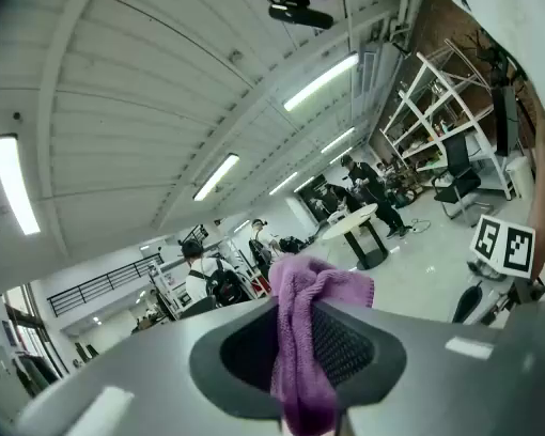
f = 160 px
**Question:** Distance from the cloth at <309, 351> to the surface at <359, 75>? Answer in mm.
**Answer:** about 3872 millimeters

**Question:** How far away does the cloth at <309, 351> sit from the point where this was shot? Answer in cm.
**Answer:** about 8.4 centimeters

